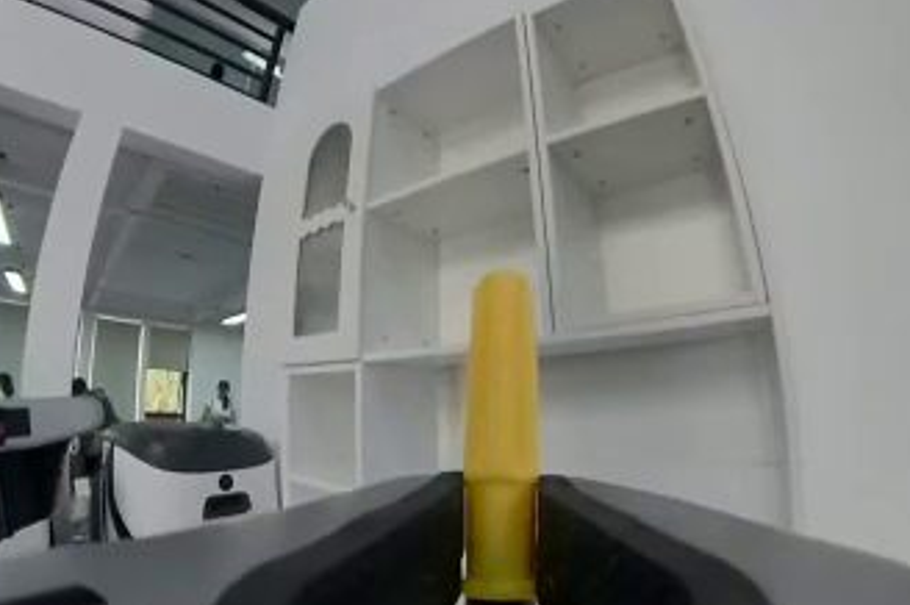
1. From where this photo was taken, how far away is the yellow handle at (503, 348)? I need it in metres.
0.123
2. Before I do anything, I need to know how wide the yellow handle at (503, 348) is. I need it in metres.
0.020
